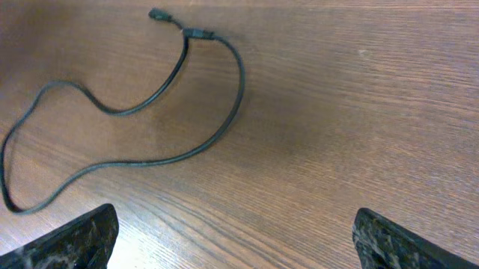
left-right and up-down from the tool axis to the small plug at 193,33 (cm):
left by 6, then up by 6
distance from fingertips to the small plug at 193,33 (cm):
27
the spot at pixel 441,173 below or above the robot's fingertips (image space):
above
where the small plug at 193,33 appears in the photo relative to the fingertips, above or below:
above
